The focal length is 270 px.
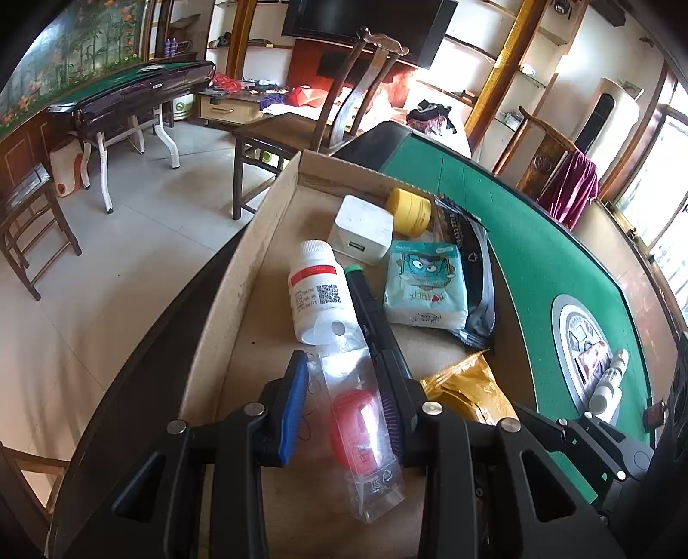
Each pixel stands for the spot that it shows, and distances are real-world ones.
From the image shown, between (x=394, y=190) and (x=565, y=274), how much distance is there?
37.8 centimetres

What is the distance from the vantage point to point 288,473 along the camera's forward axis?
0.351 ft

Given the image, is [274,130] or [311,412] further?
[274,130]

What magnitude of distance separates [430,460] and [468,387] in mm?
80

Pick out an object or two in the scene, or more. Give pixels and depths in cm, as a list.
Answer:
- white pill bottle (316, 290): 13.5 cm
- yellow jar (409, 209): 21.3 cm
- black bag (473, 267): 18.3 cm
- white charger (361, 230): 18.9 cm
- cardboard box (241, 275): 14.2 cm
- green table (538, 258): 33.6 cm

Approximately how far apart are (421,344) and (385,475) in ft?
0.328

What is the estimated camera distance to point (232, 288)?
0.431 feet

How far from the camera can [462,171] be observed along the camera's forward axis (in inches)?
17.85

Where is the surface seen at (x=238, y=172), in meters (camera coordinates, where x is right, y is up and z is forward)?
(-0.469, 0.530, 1.042)

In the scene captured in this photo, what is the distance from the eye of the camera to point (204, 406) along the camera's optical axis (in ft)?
0.334

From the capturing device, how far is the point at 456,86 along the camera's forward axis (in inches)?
55.25

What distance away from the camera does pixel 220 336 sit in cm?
12.0

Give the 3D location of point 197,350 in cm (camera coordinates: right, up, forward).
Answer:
(-6.2, -2.6, 9.8)

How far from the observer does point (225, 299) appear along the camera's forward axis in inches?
4.86

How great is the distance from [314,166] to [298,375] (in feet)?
0.626

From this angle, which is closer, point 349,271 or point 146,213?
point 349,271

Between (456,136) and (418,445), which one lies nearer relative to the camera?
(418,445)

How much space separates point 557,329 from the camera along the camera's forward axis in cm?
24.8
